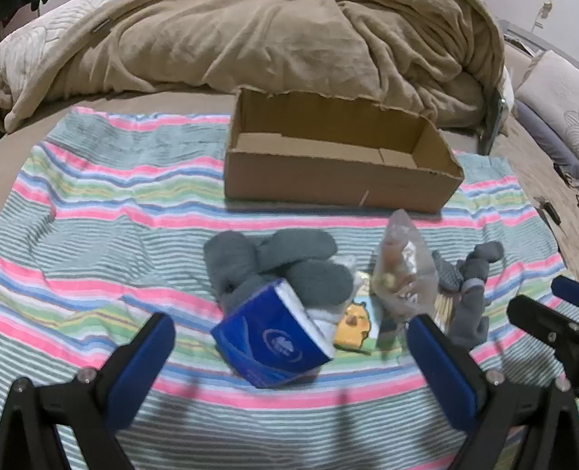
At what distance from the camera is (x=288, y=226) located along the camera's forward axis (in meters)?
0.270

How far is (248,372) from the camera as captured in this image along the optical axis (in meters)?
0.174

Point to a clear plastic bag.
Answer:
[402, 267]

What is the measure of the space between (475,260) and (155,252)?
11.64 inches

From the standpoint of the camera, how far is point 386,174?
0.830 feet

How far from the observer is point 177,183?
285 millimetres

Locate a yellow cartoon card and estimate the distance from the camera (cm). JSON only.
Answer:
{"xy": [354, 322], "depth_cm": 21.2}

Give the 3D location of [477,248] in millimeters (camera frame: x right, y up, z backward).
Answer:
(175, -12, -218)

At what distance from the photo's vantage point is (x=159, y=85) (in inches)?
17.63

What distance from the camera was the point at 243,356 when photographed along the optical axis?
0.167m

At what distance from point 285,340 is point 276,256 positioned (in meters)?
0.064

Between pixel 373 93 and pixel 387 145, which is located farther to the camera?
pixel 373 93

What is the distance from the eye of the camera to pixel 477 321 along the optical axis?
0.631ft

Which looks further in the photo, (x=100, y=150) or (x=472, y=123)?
(x=472, y=123)

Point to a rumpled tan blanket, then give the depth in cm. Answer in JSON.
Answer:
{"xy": [244, 35], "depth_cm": 39.6}

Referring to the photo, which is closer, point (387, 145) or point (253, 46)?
point (387, 145)

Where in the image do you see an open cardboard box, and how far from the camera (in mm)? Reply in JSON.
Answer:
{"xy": [336, 171], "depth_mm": 250}

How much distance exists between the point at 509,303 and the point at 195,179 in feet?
0.987

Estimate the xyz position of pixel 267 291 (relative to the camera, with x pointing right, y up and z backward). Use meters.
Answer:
(-0.012, -0.031, -0.151)

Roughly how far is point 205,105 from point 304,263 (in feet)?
1.261

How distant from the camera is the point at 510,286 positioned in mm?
261

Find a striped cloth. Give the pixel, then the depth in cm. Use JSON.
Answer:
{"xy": [108, 227], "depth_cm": 23.6}

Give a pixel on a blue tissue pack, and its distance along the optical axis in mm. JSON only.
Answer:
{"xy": [274, 340], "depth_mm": 153}
